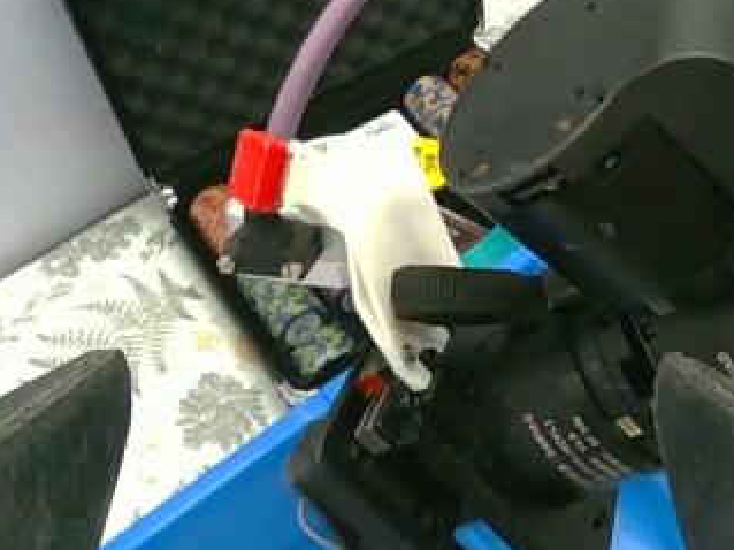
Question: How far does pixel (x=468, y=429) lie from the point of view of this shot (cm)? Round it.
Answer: 25 centimetres

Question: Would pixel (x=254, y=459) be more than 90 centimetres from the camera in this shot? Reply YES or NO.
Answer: NO

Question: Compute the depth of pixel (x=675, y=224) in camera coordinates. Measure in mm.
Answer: 181 millimetres

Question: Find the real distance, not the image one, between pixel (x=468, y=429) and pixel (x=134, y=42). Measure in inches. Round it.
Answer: 17 inches

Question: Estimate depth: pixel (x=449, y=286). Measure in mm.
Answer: 247 millimetres

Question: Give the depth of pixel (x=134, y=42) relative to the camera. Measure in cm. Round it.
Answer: 59 centimetres

